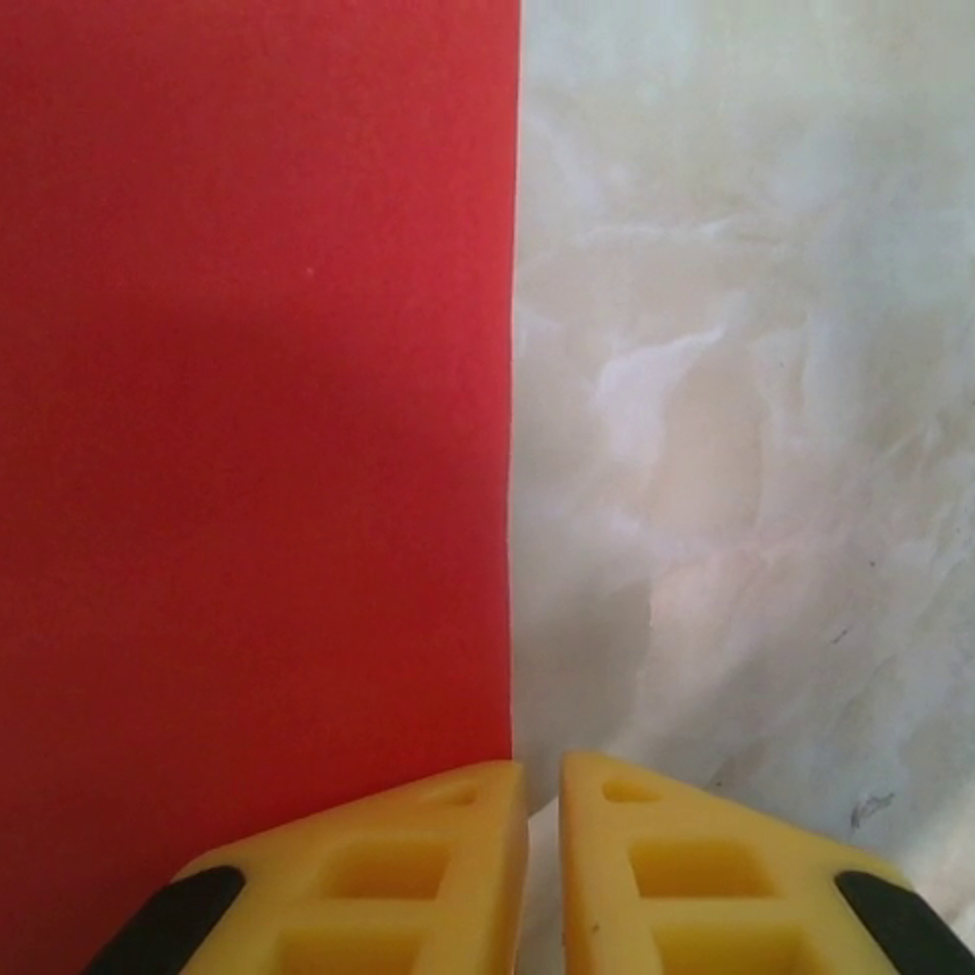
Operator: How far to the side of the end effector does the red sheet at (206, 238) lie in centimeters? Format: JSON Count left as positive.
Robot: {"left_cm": 2.6}
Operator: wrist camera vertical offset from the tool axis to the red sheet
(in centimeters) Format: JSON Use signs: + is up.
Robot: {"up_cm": 6.3}
